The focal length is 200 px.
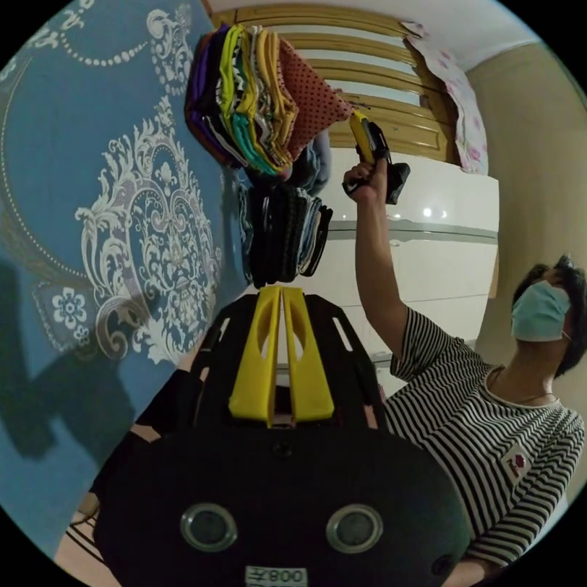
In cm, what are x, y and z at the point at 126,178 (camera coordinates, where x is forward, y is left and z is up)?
(20.8, 24.6, 17.2)

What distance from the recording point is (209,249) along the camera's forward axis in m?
0.535

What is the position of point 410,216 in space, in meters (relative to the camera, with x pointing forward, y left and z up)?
(1.449, -0.970, 0.633)

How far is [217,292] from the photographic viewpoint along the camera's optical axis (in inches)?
22.70

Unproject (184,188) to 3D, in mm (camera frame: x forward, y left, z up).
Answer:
(388, 248, 243)

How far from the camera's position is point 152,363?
263 mm

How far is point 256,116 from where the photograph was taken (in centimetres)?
37.0

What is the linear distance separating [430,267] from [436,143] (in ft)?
3.982

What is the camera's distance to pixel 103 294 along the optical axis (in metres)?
0.183

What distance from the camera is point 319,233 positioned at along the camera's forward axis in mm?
1093

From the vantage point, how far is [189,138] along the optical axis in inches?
14.71

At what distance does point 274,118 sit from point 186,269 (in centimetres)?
42.1

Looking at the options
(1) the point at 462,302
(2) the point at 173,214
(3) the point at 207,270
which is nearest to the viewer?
(2) the point at 173,214

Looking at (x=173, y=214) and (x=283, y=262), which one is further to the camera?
(x=283, y=262)

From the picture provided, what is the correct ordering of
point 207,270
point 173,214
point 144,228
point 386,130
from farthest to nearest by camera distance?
point 386,130 → point 207,270 → point 173,214 → point 144,228

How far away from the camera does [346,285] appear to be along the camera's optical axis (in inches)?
64.74

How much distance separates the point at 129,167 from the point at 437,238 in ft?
6.599

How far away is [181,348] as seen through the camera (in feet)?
1.156

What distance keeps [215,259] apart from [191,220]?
16.0 centimetres

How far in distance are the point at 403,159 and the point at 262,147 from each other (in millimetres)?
1418

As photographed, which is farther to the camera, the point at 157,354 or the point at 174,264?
the point at 174,264

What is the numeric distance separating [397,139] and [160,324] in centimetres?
207.1

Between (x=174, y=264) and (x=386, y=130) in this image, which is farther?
(x=386, y=130)
